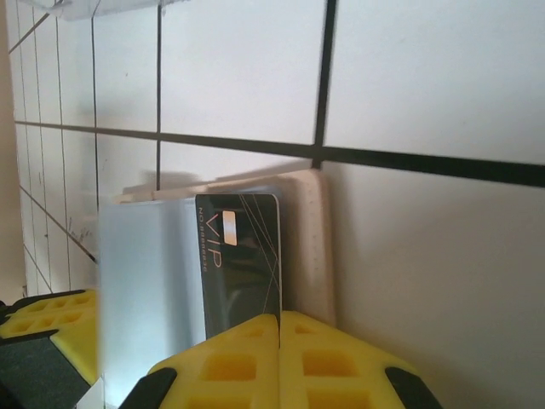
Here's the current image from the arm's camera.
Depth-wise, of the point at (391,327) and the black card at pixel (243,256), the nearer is the point at (391,327).
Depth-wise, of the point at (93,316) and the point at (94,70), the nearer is the point at (93,316).
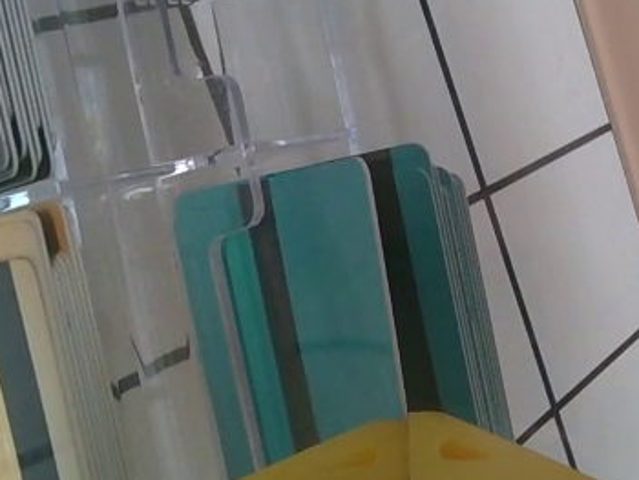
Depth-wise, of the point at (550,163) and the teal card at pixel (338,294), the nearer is the teal card at pixel (338,294).
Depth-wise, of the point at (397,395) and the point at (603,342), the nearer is the point at (397,395).
